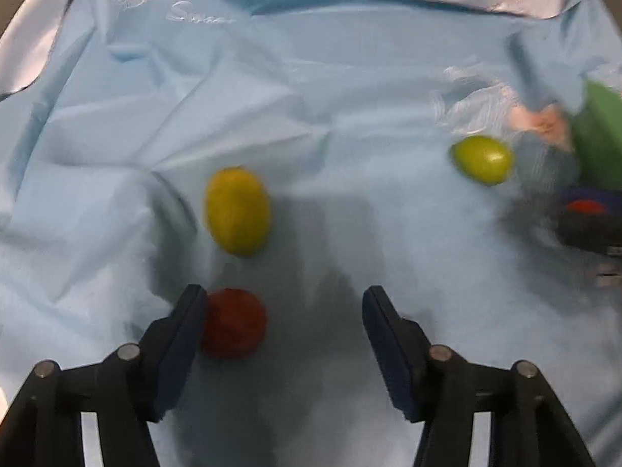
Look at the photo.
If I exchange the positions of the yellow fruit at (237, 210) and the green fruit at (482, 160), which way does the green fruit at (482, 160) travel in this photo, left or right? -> left
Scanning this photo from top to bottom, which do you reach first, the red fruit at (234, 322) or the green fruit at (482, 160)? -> the green fruit
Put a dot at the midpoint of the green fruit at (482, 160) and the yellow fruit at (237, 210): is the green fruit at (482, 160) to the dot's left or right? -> right
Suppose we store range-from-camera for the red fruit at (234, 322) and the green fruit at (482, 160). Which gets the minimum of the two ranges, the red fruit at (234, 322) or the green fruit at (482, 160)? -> the red fruit
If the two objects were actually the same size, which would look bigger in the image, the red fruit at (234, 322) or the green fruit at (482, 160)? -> the red fruit
